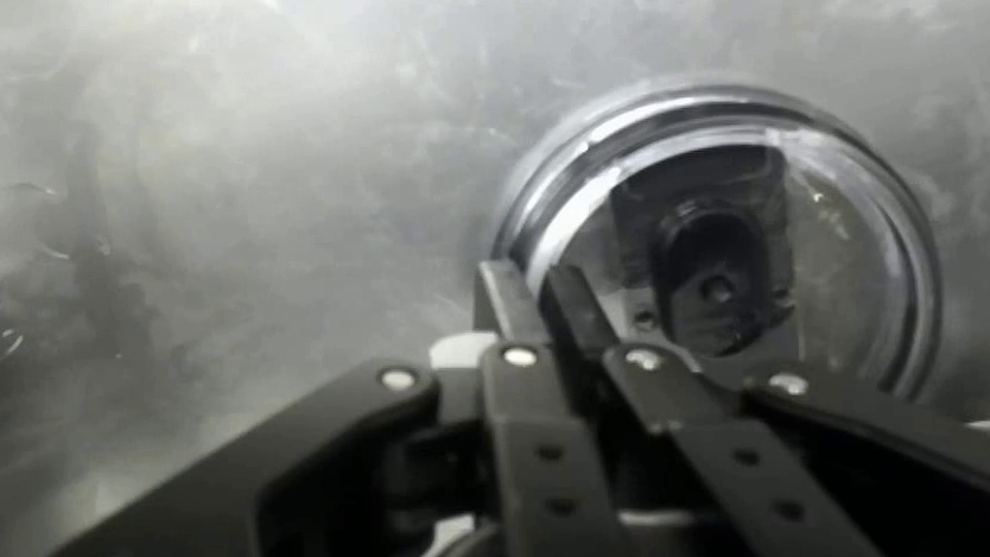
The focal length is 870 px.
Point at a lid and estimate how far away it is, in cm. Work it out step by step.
Location: (737, 223)
Edges: (535, 146), (938, 307)
Size in pixels = √((938 - 535)² + (307 - 146)²) = 434 px
Physical size ≈ 8.9 cm
Distance from the camera = focal length · physical size / size in pixels = 870 · 8.9 / 434 = 17.8 cm
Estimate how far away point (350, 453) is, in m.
0.106
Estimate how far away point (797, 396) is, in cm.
11.7
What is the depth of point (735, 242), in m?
0.175
